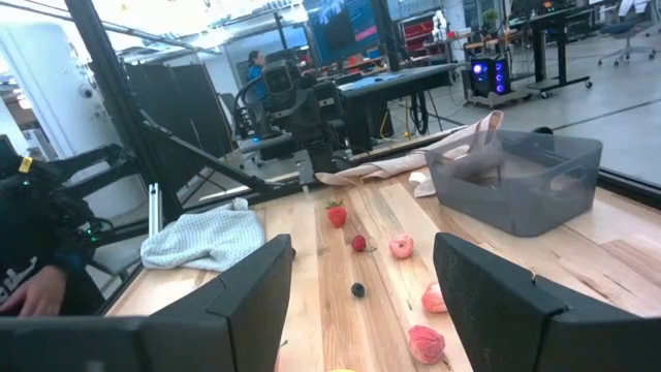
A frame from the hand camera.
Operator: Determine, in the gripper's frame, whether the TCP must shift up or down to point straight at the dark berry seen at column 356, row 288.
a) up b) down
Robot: b)
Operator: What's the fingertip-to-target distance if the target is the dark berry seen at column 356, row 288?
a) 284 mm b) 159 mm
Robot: a)
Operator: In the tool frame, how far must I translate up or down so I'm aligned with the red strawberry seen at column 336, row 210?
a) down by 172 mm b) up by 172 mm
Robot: a)
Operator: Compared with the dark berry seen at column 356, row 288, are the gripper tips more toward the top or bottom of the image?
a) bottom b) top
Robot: b)
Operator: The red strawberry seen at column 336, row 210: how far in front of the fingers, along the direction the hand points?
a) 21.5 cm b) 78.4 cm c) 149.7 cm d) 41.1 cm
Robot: d)
